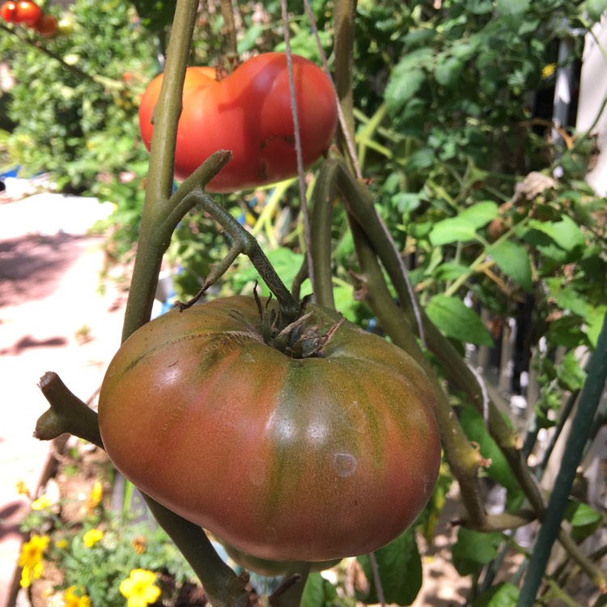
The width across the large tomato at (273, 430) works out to 10.5 cm.
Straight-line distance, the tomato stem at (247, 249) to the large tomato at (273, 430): 5.5 cm.
